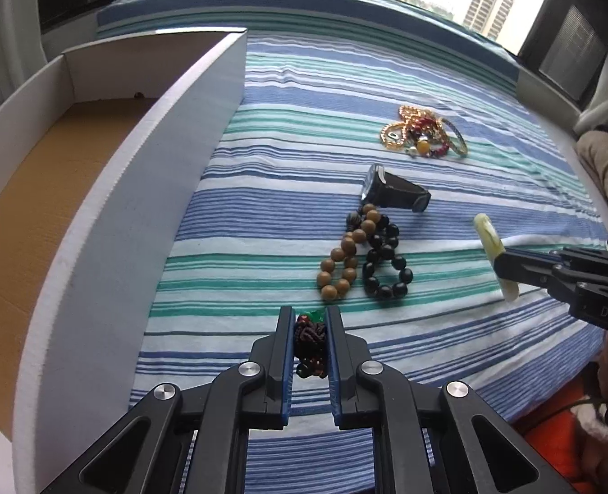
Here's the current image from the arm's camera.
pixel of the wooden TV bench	Can't see any wooden TV bench
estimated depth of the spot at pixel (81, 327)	9.3 cm
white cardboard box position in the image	(98, 198)
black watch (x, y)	(395, 193)
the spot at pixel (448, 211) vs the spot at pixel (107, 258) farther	The spot at pixel (448, 211)
